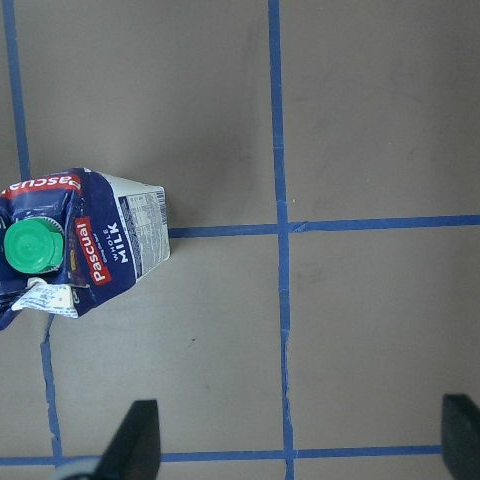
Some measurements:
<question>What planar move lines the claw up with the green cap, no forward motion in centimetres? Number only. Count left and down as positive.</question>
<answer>14.0, -4.5</answer>
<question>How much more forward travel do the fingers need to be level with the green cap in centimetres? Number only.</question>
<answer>10.5</answer>
